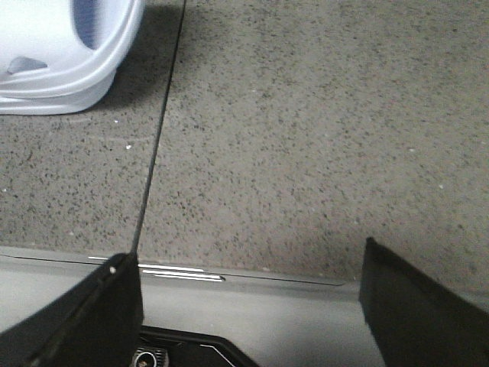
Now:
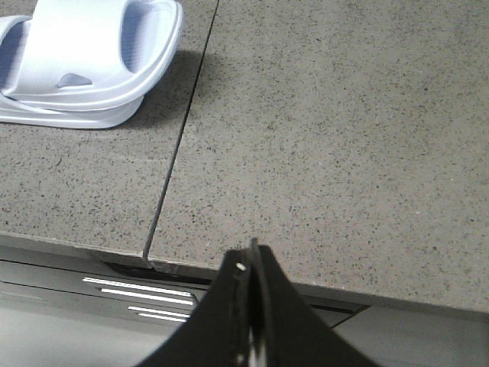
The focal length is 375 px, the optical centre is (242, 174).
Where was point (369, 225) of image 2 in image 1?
[384, 204]
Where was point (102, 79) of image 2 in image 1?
[58, 60]
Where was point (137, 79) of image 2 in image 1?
[100, 57]
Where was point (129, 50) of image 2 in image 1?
[88, 19]
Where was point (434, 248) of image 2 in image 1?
[459, 226]
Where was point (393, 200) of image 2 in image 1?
[413, 173]
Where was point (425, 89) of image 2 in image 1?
[454, 31]
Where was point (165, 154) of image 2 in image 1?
[147, 137]
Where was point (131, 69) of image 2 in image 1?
[93, 43]
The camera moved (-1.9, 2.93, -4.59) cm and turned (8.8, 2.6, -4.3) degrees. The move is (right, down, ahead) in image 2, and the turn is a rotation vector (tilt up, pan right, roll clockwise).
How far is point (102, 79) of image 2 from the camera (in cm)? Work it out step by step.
In image 1: (58, 60)
Lens distortion: small
Corrected for the turn = (58, 60) rotated by (-8.8, -2.6, 4.3) degrees = (51, 105)
Disparity in x = 51 - 102 = -51 px
Pixels from centre = 51 - 242 = -191 px
Depth = (focal length * move right - pixels from centre * move ahead) / disparity = (375 * (-1.9) - (-191) * (-4.59)) / (-51) = (-712.5 - 876.69) / (-51) = -1589.19 / (-51) = 31.2 cm
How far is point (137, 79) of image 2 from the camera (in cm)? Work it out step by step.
In image 1: (100, 57)
Lens distortion: small
Corrected for the turn = (100, 57) rotated by (-8.8, -2.6, 4.3) degrees = (93, 106)
Disparity in x = 93 - 137 = -44 px
Pixels from centre = 93 - 242 = -149 px
Depth = (focal length * move right - pixels from centre * move ahead) / disparity = (375 * (-1.9) - (-149) * (-4.59)) / (-44) = (-712.5 - 683.91) / (-44) = -1396.41 / (-44) = 31.7 cm
